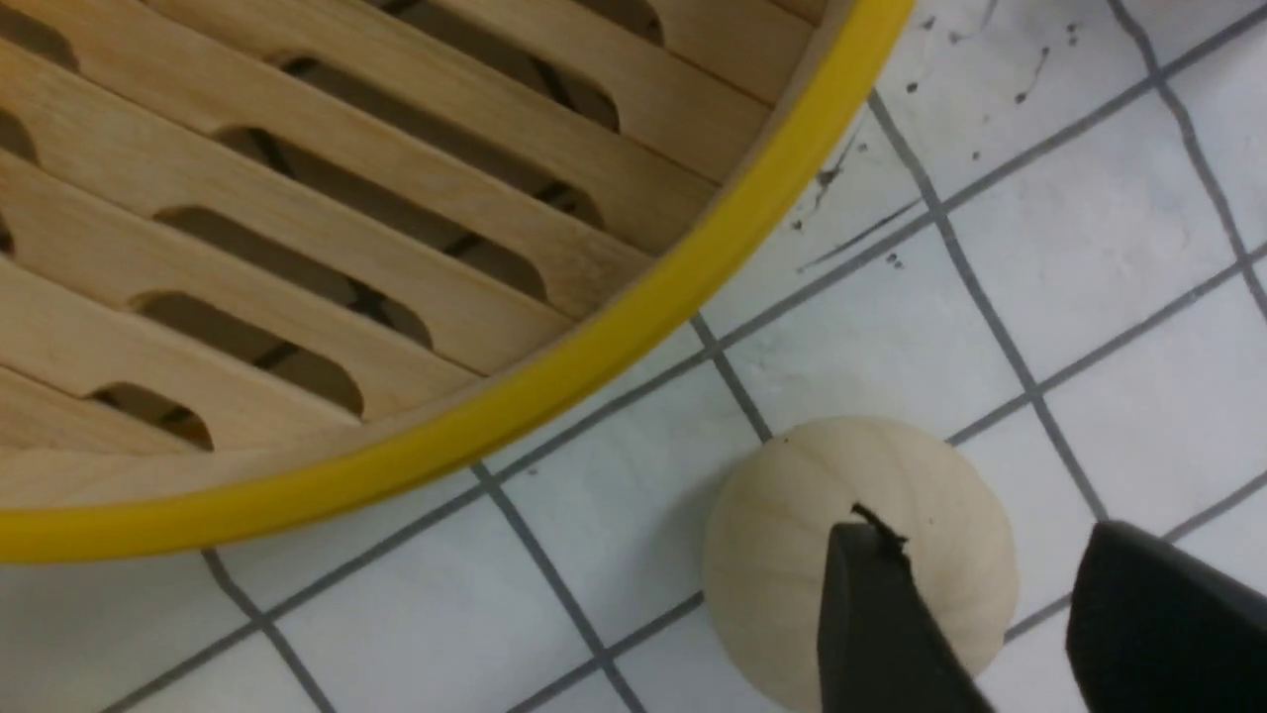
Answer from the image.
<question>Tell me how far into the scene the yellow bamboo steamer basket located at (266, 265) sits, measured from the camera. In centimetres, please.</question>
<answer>Roughly 13.1 cm.</answer>
